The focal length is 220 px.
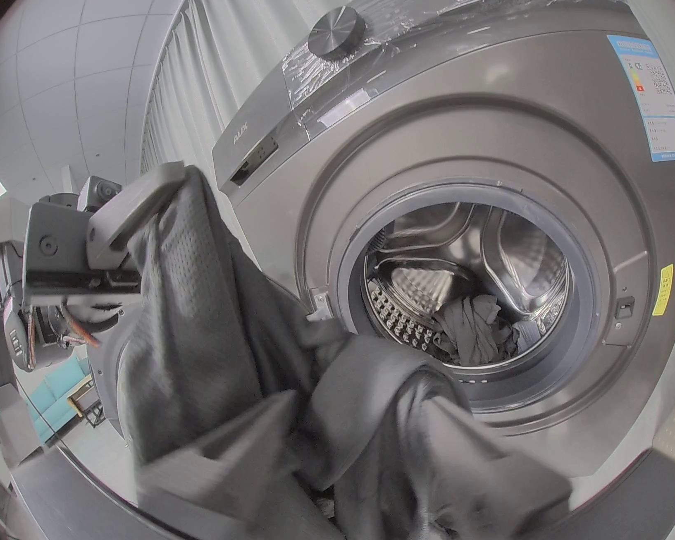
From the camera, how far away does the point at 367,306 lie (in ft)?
1.166

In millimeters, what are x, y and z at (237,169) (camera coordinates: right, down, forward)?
(-150, -152, 293)

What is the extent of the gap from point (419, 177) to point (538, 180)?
0.107 m

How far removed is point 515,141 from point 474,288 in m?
0.401

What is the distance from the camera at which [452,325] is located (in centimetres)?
36.3

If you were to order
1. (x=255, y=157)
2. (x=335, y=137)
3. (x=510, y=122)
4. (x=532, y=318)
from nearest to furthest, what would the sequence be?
(x=510, y=122), (x=335, y=137), (x=255, y=157), (x=532, y=318)

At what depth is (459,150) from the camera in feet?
0.510

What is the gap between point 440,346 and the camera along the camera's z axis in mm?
365

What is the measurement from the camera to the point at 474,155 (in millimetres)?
151

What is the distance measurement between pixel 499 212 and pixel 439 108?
0.334 meters

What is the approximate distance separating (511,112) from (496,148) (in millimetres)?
33

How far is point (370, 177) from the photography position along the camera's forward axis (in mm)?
213

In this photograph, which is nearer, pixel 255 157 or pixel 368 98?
pixel 368 98

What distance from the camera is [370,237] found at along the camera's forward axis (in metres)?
0.239

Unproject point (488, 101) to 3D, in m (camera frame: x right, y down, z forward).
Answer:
(0.117, -0.136, 0.120)

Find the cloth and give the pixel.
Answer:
(383, 427)

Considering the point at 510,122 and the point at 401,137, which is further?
the point at 401,137

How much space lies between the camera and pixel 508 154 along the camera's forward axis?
0.133 m
